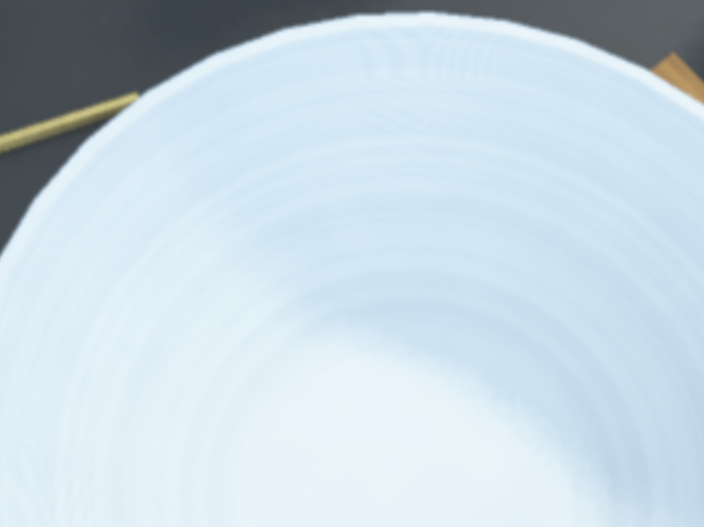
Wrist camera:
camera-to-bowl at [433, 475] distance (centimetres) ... 27
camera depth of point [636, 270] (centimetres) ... 28
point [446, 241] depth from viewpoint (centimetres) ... 29
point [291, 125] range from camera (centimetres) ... 27
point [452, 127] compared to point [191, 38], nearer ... point [452, 127]
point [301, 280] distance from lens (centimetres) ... 28
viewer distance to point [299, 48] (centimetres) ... 25
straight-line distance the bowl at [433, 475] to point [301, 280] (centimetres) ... 6
